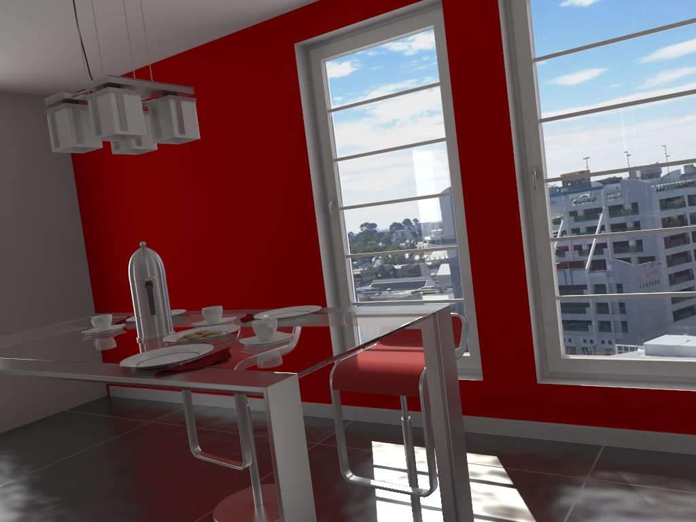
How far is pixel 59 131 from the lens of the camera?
1724 millimetres

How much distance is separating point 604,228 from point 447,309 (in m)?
1.67

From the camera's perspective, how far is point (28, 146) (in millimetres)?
4859

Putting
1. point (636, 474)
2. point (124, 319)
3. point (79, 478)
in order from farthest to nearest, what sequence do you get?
1. point (79, 478)
2. point (636, 474)
3. point (124, 319)

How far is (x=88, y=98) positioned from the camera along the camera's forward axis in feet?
5.36

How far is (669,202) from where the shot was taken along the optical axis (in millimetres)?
2846

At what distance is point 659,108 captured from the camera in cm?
282

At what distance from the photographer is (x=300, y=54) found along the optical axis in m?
3.80

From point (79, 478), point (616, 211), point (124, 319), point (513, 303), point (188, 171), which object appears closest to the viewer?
point (124, 319)

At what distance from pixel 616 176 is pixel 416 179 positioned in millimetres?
1090

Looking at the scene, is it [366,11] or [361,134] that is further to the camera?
[361,134]

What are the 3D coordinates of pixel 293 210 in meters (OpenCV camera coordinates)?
(-0.36, -0.33, 3.92)

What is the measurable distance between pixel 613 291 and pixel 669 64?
43.4 inches

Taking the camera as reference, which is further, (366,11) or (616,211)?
(366,11)

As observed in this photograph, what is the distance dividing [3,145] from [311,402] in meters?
3.14

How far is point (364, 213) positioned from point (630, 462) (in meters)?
1.98

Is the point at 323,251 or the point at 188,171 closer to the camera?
the point at 323,251

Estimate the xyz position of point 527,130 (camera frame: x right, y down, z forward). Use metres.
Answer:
(0.94, -0.68, 3.15)

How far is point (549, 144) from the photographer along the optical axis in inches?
123

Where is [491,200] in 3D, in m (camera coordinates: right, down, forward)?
(0.76, -0.32, 3.19)

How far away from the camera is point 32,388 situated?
476 centimetres

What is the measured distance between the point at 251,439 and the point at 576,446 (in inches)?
64.1

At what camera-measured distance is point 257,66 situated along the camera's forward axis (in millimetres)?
3939
